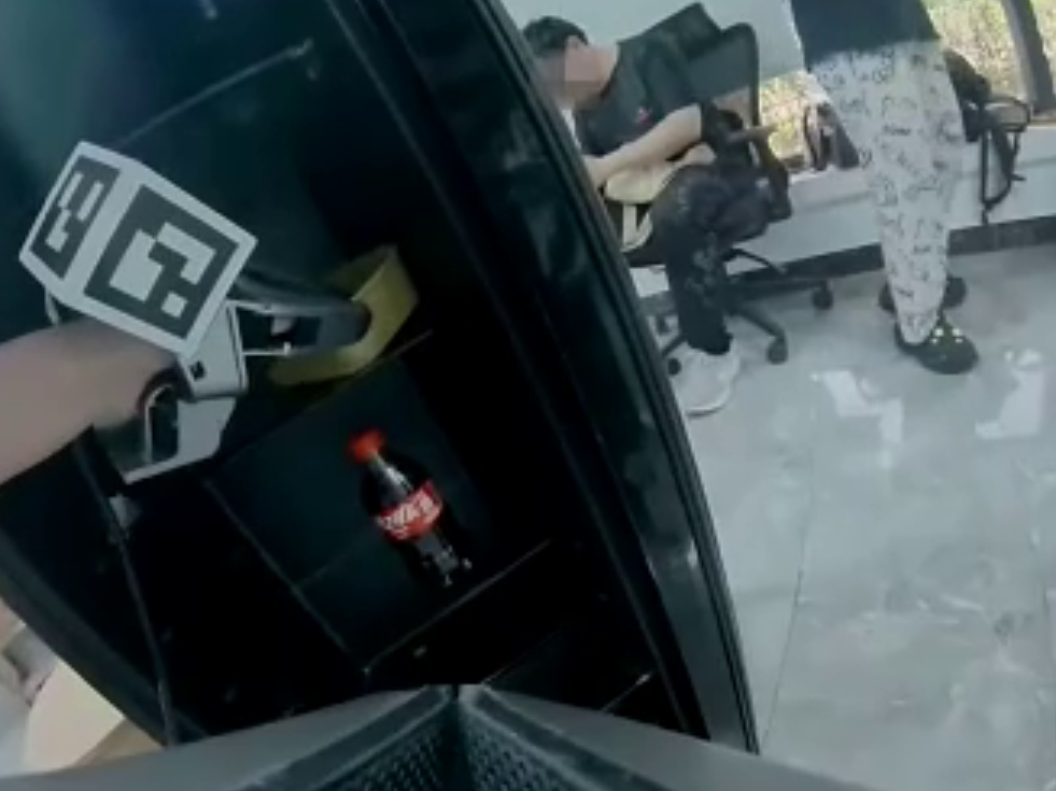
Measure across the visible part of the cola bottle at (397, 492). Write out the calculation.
Actual size ≈ 16.3 cm
Opposite edges: (361, 438), (459, 586)
Size in pixels = √((459 - 361)² + (586 - 438)²) = 178 px
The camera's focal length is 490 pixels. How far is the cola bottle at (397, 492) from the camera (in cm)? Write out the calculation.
Depth = focal length · actual size / size in pixels = 490 · 16.3 / 178 = 44.9 cm
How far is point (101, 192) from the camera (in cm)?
16.4
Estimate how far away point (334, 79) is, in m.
0.244
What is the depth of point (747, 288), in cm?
162.5
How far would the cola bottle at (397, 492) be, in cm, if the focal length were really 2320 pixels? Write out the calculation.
Depth = focal length · actual size / size in pixels = 2320 · 16.3 / 178 = 212.4 cm
